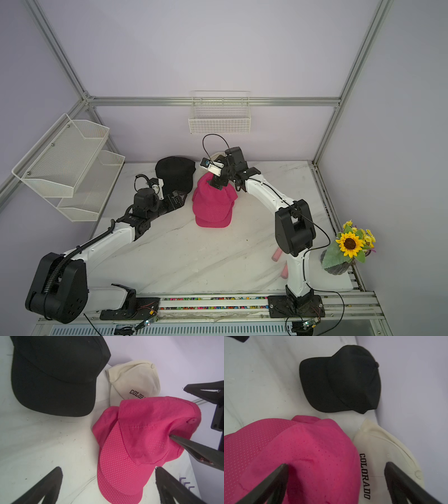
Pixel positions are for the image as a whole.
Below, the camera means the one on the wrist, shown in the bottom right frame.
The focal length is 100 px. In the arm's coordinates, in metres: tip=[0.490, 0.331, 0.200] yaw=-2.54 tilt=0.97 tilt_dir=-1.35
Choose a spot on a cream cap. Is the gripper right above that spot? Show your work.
Cream cap: pixel (387, 455)
Going straight down, the gripper lands at: (300, 461)
Offset right in the image ≈ 0.162 m
Offset up in the image ≈ 0.013 m
Image right, in the arm's axes = (cos(yaw), sin(yaw)) = (cos(-2.54), sin(-2.54)) = (-0.824, -0.566)
Image up, in the arm's axes = (-sin(yaw), cos(yaw)) = (0.566, -0.824)
Move = offset right × image right + offset up × image up = 0.162 × (-0.824, -0.566) + 0.013 × (0.566, -0.824) = (-0.126, -0.102) m
Target = tip + move = (0.490, 0.331) + (-0.126, -0.102) = (0.364, 0.229) m
Length of the move = √((-0.126)² + (-0.102)²) = 0.162 m
Lined up (within 0.02 m)? 0.162 ≥ 0.02, so no
